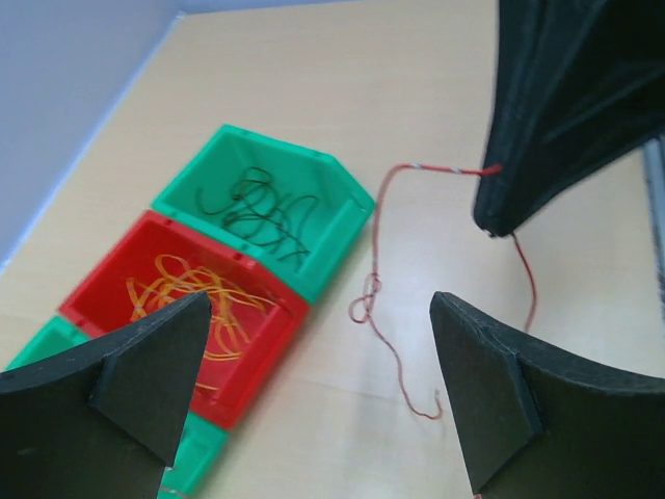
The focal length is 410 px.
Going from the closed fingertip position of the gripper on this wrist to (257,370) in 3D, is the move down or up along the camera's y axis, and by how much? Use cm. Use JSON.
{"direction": "down", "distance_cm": 7.7}

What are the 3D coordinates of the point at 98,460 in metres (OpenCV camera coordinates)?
(-0.048, 0.041, 0.081)

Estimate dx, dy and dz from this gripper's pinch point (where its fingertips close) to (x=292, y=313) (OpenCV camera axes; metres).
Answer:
(-0.030, 0.033, 0.195)

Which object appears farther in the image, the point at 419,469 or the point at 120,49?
the point at 120,49

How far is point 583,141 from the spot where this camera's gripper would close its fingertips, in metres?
0.12

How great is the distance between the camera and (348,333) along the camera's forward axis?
36.6 cm

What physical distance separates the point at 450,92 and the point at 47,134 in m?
0.54

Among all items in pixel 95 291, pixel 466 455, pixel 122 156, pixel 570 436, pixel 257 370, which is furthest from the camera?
pixel 122 156

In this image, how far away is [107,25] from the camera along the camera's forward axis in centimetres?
61.5

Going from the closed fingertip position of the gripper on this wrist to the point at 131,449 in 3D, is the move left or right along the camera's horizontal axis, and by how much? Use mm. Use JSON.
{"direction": "left", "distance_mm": 42}

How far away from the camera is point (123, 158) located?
564 mm

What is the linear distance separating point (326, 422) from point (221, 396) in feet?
0.29

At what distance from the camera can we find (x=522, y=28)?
0.460ft

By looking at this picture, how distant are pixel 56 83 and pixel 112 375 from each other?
62.8 centimetres

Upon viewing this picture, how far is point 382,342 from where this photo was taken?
355mm

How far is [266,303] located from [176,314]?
0.853 feet

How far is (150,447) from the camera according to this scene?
0.340 ft

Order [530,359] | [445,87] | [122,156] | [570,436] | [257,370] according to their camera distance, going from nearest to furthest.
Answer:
[570,436]
[530,359]
[257,370]
[445,87]
[122,156]

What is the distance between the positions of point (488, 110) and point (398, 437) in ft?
1.20

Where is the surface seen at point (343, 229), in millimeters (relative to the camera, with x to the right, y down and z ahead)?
(7, -24, 378)

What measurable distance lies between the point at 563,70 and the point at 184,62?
2.195 feet

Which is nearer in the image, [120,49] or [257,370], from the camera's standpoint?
[257,370]

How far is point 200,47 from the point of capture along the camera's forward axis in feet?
2.21

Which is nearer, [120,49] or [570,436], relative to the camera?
[570,436]

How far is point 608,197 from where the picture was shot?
37.8cm

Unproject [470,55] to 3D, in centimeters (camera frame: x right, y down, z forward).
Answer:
(17.4, -25.7, 52.0)

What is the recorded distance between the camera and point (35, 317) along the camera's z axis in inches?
17.71
